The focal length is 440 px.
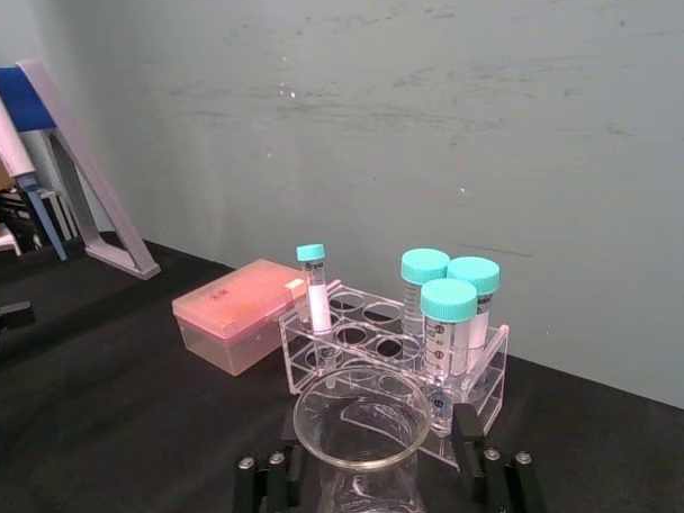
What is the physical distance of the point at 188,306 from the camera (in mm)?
421

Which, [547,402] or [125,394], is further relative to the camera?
[125,394]

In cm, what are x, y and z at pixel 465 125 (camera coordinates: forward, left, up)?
(63.3, -17.7, 18.8)

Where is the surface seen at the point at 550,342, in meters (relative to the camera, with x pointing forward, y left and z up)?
(0.683, -0.326, -0.135)

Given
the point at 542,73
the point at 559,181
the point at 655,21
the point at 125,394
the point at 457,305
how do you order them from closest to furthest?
the point at 457,305 < the point at 125,394 < the point at 655,21 < the point at 542,73 < the point at 559,181

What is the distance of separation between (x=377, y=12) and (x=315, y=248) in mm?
467

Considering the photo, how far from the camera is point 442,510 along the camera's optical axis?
0.277m

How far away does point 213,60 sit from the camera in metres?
0.891

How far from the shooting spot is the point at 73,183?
2.087ft

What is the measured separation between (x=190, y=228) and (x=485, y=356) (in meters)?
1.038

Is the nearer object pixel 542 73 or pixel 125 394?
pixel 125 394

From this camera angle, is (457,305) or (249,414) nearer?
(457,305)

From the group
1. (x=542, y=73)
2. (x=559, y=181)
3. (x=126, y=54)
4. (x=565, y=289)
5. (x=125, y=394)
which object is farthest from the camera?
(x=126, y=54)

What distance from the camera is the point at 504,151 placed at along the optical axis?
24.16 inches

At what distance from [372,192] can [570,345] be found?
0.401 metres

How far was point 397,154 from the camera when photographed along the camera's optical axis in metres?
0.717

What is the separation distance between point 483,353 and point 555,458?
0.091m

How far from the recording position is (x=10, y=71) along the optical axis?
0.493 metres

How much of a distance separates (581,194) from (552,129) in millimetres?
92

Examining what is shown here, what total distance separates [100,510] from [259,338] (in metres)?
0.173

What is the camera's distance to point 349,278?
0.897 meters

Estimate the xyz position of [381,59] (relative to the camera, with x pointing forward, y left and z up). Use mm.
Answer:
(670, -60, 298)

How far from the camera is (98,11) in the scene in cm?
106.0
